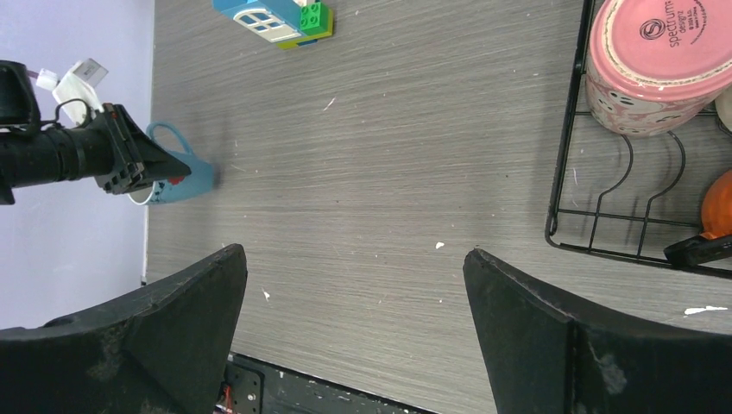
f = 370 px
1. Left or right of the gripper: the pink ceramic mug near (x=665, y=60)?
Right.
